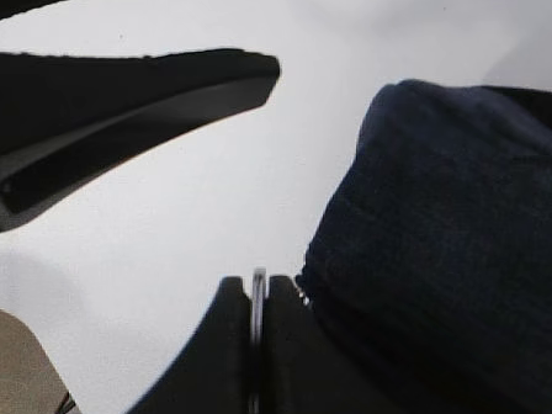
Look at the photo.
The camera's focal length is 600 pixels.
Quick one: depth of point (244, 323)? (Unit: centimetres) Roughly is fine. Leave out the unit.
10
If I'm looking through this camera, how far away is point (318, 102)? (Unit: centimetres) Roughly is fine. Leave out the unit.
34
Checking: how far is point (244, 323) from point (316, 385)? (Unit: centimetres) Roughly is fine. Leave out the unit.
2
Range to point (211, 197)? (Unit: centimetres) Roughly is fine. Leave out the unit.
36
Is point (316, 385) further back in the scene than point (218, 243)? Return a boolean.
False
